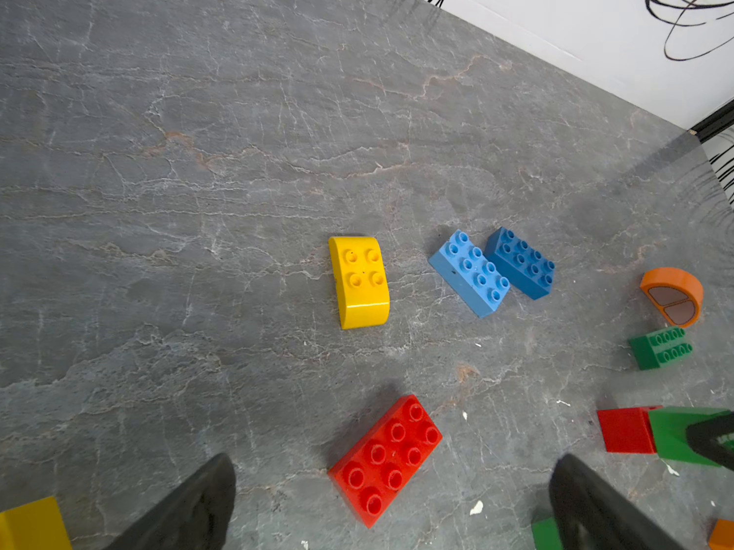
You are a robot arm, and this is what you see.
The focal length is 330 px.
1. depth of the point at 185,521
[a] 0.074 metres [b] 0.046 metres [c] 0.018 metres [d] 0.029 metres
[a]
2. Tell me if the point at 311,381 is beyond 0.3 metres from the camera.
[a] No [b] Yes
[a]
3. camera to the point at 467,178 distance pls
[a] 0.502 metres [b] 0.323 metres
[b]
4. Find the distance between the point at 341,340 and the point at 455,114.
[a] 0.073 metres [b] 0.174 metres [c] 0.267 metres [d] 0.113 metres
[c]
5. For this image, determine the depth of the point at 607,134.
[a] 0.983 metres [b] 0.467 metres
[b]
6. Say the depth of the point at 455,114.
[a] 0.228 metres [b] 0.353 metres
[b]
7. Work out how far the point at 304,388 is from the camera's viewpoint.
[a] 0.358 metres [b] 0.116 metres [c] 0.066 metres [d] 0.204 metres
[d]
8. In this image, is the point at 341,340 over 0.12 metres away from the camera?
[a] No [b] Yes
[b]
